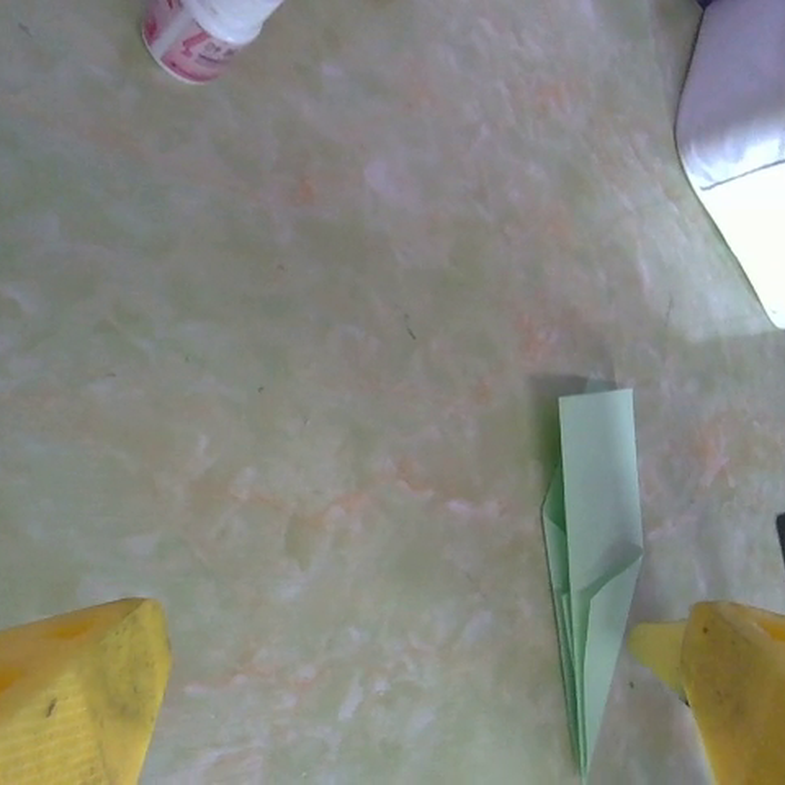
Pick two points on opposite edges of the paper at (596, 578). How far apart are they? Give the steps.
Actual span ≈ 17.1 cm
Edge pixels: (583, 395), (606, 703)
Span in pixels = √((606 − 583)² + (703 − 395)²) = 309 px
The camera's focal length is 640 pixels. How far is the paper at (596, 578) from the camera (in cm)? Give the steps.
Distance from the camera = focal length × actual span / span in pixels = 640 × 17.1 / 309 = 35.4 cm
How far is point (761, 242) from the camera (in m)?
0.53
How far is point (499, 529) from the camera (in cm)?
30.9
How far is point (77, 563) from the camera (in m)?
0.18
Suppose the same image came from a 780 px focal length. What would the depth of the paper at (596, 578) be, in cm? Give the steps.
Distance from the camera = focal length × actual span / span in pixels = 780 × 17.1 / 309 = 43.2 cm
